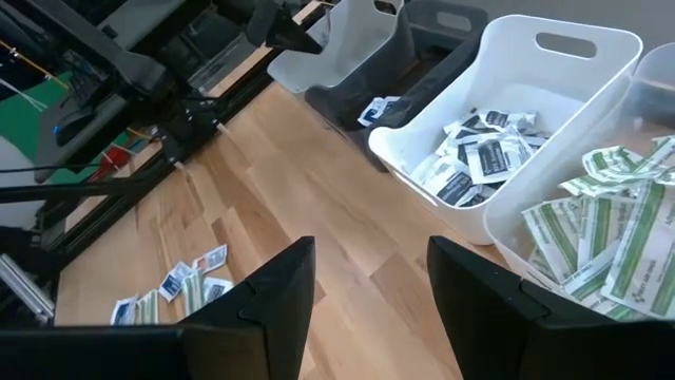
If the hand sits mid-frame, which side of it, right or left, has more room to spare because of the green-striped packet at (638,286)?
left
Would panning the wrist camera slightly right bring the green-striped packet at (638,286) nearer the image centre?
yes
